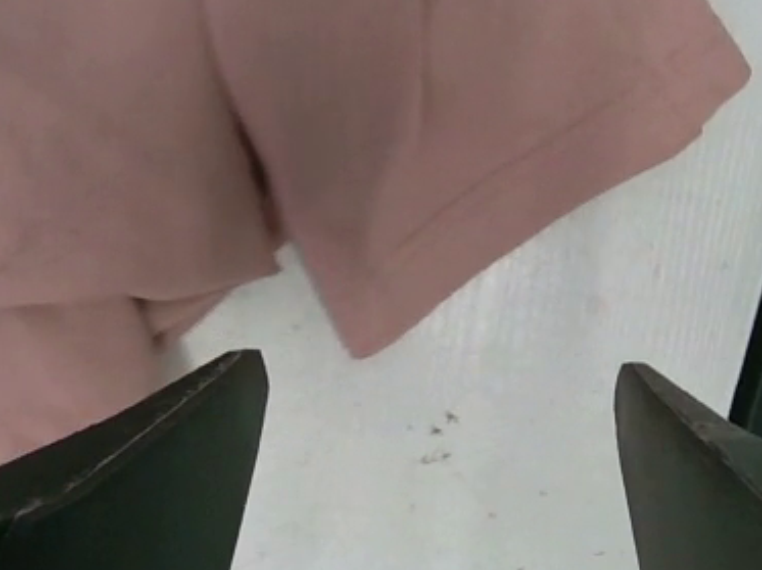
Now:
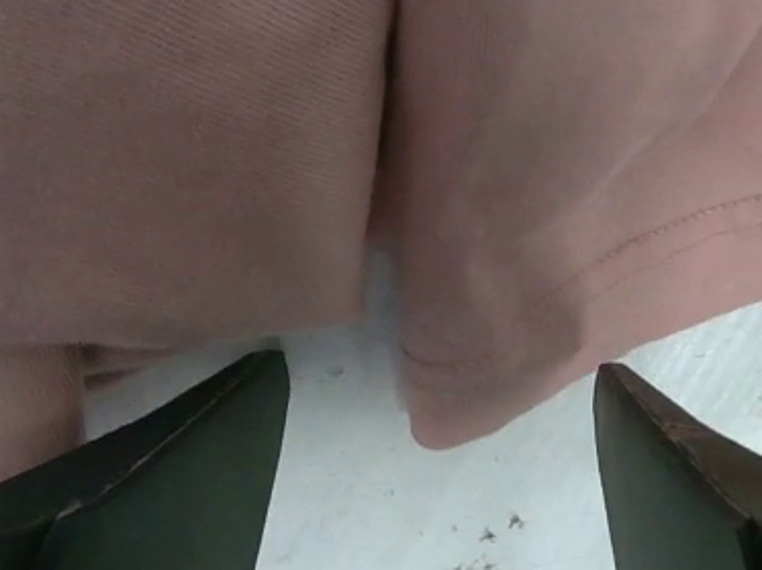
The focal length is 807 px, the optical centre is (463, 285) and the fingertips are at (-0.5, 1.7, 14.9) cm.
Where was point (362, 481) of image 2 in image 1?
[337, 399]
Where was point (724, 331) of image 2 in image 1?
[531, 255]
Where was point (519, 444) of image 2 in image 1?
[428, 358]
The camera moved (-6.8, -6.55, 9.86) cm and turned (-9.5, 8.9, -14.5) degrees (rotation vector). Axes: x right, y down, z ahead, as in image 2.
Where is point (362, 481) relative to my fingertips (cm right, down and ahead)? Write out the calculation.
Match in image 1: (337, 399)
Lens distortion: small
With the camera's turn undone = (337, 399) rotated by (9.5, -8.9, 14.5) degrees = (198, 215)
Shift in y = 215 - 481 = -266 px
Pixels from centre = 215 - 285 = -70 px
Depth = (focal length · move down - pixels from centre · move ahead) / shift = (807 · (-6.55) - (-70) · 9.86) / (-266) = (-5285.85 - (-690.2)) / (-266) = -4595.65 / (-266) = 17.3 cm
Right of the camera = (x - centre x) · depth / focal length = (362 - 463) · 17.3 / 807 = -2.2 cm
Down from the camera = (y - centre y) · depth / focal length = (481 - 285) · 17.3 / 807 = 4.2 cm
Offset = (right, down, depth) - fingertips = (-2.2, 4.2, 17.3) - (-0.5, 1.7, 14.9) = (-1.7, 2.5, 2.4) cm
If I closed now, would that point be between the fingertips? no
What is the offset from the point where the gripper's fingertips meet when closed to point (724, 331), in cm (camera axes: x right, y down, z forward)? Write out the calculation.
Match in image 1: (531, 255)
Lens distortion: small
With the camera's turn undone = (531, 255) rotated by (9.5, -8.9, 14.5) degrees = (429, 123)
Shift in x = 429 - 724 = -295 px
Pixels from centre = 429 - 463 = -34 px
Depth = (focal length · move right - pixels from centre · move ahead) / shift = (807 · (-6.8) - (-34) · 9.86) / (-295) = (-5487.6 - (-335.24)) / (-295) = -5152.36 / (-295) = 17.5 cm
Right of the camera = (x - centre x) · depth / focal length = (724 - 463) · 17.5 / 807 = 5.7 cm
Down from the camera = (y - centre y) · depth / focal length = (331 - 285) · 17.5 / 807 = 1.0 cm
Offset = (right, down, depth) - fingertips = (5.7, 1.0, 17.5) - (-0.5, 1.7, 14.9) = (6.2, -0.7, 2.6) cm
If I closed now, would that point be between the fingertips? no
